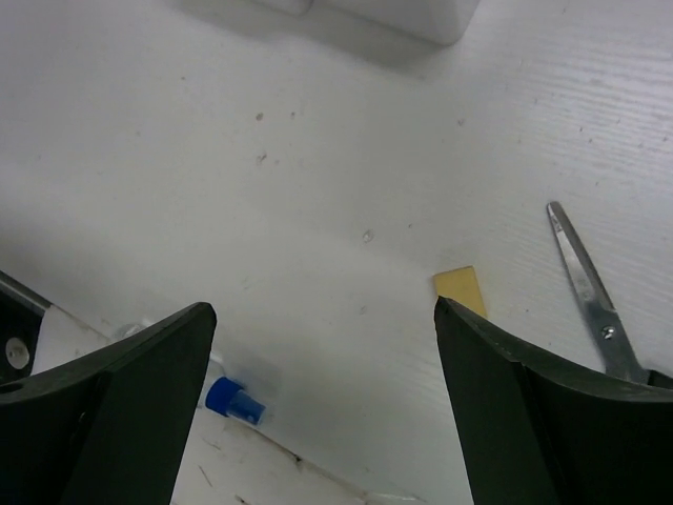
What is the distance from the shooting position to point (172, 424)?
11.1 cm

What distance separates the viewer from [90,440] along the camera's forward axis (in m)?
0.07

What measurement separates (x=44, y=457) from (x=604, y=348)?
235 mm

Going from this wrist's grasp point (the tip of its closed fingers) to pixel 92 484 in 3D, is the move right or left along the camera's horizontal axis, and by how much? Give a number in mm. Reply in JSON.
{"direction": "left", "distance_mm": 40}

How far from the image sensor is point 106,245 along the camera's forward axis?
0.33 m

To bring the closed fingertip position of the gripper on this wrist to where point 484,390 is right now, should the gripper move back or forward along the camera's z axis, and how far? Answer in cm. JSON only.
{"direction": "back", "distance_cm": 5.1}

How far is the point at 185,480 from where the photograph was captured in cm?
31.7

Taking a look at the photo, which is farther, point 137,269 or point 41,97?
point 41,97

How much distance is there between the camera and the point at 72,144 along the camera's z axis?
13.26 inches

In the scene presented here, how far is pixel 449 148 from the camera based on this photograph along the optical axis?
23.3 centimetres

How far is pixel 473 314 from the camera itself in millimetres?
123

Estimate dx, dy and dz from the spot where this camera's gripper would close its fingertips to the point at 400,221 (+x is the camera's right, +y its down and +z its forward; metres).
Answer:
(0.042, -0.039, 0.097)

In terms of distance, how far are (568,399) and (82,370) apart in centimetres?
9.0

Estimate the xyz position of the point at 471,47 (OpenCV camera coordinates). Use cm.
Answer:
(7.3, -11.3, 22.5)

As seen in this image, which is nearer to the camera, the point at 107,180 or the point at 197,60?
the point at 197,60

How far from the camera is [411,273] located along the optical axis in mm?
246

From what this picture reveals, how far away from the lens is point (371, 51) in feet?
0.80

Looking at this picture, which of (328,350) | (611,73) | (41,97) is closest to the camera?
(611,73)

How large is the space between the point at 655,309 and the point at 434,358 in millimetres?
114

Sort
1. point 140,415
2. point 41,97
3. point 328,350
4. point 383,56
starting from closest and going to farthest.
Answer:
point 140,415 → point 383,56 → point 328,350 → point 41,97

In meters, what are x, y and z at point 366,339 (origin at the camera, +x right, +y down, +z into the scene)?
(0.017, 0.052, 0.259)

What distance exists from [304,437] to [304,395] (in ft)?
0.10

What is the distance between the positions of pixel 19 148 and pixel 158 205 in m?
0.16

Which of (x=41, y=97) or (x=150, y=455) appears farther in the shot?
(x=41, y=97)

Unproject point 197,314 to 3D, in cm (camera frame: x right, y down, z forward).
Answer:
(-4.4, 1.8, 13.0)

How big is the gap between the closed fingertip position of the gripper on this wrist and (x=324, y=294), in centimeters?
11.8

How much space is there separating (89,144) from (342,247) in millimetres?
229
